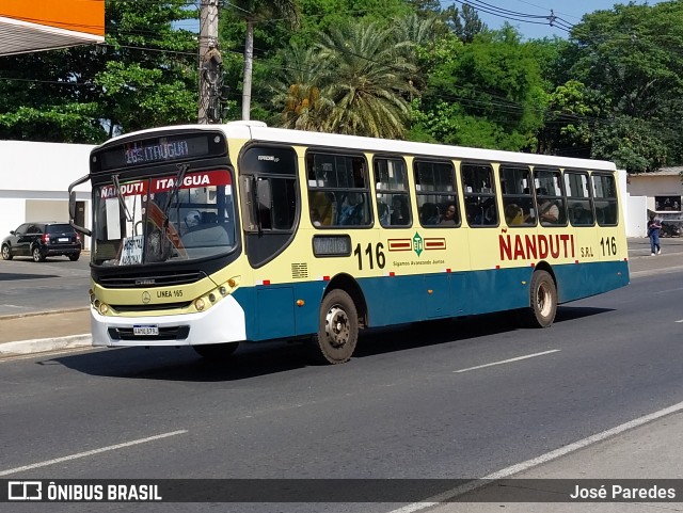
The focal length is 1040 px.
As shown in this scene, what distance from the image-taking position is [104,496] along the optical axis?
278 inches

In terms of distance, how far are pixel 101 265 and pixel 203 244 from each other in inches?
63.3

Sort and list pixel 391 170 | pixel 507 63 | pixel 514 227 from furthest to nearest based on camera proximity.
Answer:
1. pixel 507 63
2. pixel 514 227
3. pixel 391 170

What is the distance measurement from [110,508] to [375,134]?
158 feet

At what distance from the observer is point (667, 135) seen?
79.8 meters

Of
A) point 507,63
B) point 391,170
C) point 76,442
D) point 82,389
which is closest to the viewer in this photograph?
point 76,442

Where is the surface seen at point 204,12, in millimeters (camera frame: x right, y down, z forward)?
(-2908, -5183, 22094)

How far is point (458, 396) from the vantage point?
11.0 m

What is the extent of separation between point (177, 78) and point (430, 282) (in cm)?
4663

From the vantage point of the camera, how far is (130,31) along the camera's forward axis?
5728 cm

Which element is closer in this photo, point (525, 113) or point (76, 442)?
point (76, 442)

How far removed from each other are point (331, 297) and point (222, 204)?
2.16m

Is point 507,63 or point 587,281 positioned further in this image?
point 507,63

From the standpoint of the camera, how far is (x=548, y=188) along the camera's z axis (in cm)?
1852

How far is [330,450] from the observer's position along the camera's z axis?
8.39 metres

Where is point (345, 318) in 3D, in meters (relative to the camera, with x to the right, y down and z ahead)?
(0.05, 0.82, 13.81)

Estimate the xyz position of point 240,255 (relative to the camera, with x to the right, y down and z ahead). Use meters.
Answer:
(-1.18, -0.01, 12.20)

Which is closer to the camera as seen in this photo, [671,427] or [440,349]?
[671,427]

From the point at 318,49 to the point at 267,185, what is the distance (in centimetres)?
5408

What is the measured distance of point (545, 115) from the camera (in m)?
79.2

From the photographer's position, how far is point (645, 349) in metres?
14.7

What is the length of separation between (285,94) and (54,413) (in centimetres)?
5153

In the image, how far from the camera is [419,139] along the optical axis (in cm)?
6900
